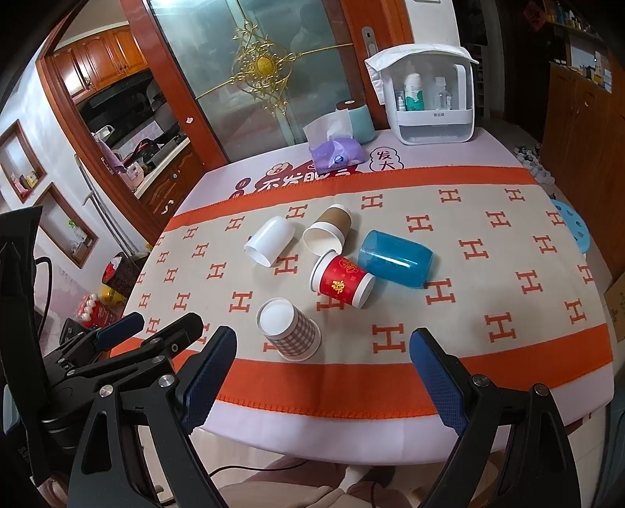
### Would moving the gripper leftward in the image take it from the blue plastic cup at (x=398, y=260) toward the white cup at (x=270, y=240)?
Yes

### If the image were flipped left-to-right, on which side of the white cup at (x=270, y=240) would the blue plastic cup at (x=398, y=260) be, left or right?
Left

